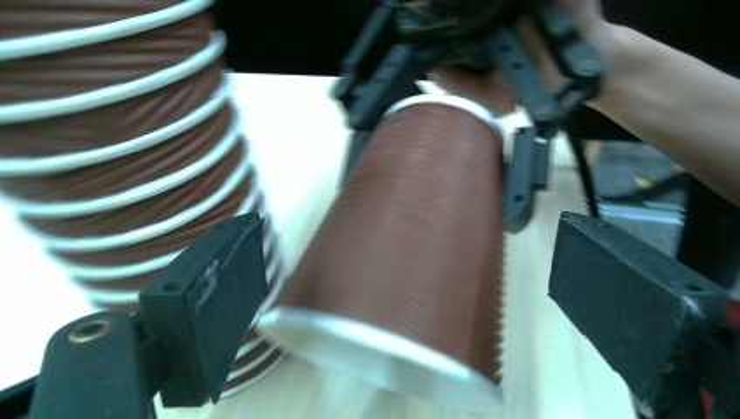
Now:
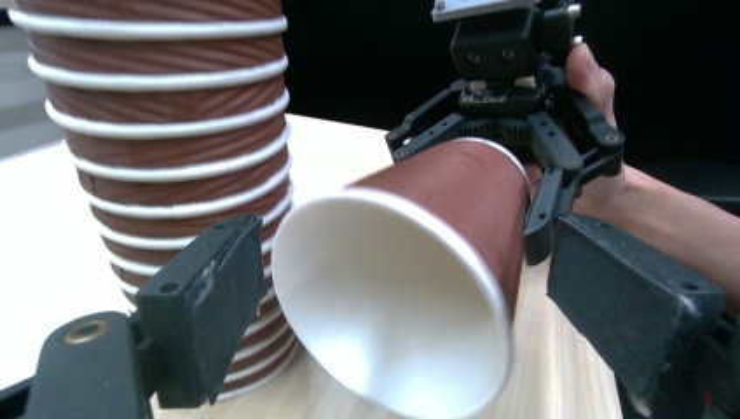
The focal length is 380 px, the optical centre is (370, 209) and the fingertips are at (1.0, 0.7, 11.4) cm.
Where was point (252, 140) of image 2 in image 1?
[197, 144]
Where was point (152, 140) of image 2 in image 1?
[77, 170]
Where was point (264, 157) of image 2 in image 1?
[216, 159]
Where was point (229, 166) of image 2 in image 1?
[177, 178]
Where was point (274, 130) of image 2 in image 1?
[221, 126]
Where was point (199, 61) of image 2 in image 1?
[107, 71]
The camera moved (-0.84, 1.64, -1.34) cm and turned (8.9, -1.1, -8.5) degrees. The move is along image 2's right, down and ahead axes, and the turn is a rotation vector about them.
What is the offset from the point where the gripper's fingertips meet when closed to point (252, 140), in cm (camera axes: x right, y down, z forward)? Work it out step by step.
In image 1: (197, 144)
Lens distortion: small
Without the rotation = (197, 144) rotated by (-8.9, 1.1, 8.5) degrees = (216, 180)
Shift in y = 180 − 140 = 40 px
Pixels from centre = 180 − 209 = -29 px
Depth = (focal length × move down − pixels from centre × move ahead) ÷ shift = (380 × 1.64 − (-29) × (-1.34)) ÷ 40 = (623.2 − 38.86) ÷ 40 = 584.34 ÷ 40 = 14.6 cm
Right of the camera = (x − centre x) × depth ÷ focal length = (252 − 370) × 14.6 ÷ 380 = -4.5 cm
Down from the camera = (y − centre y) × depth ÷ focal length = (140 − 209) × 14.6 ÷ 380 = -2.7 cm
From the fingertips = (right, down, depth) − fingertips = (-4.5, -2.7, 14.6) − (1.0, 0.7, 11.4) = (-5.5, -3.4, 3.2) cm
If I closed now, would that point be between the fingertips? no
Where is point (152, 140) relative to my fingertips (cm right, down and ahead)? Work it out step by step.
In image 1: (77, 170)
Lens distortion: small
Without the rotation = (77, 170) rotated by (-8.9, 1.1, 8.5) degrees = (96, 188)
Shift in x = 96 − 152 = -56 px
Pixels from centre = 96 − 370 = -274 px
Depth = (focal length × move right − pixels from centre × move ahead) ÷ shift = (380 × (-0.84) − (-274) × (-1.34)) ÷ (-56) = (-319.2 − 367.16) ÷ (-56) = -686.36 ÷ (-56) = 12.3 cm
Right of the camera = (x − centre x) × depth ÷ focal length = (152 − 370) × 12.3 ÷ 380 = -7.1 cm
Down from the camera = (y − centre y) × depth ÷ focal length = (140 − 209) × 12.3 ÷ 380 = -2.2 cm
From the fingertips = (right, down, depth) − fingertips = (-7.1, -2.2, 12.3) − (1.0, 0.7, 11.4) = (-8.1, -2.9, 0.9) cm
If I closed now, would that point be between the fingertips? no
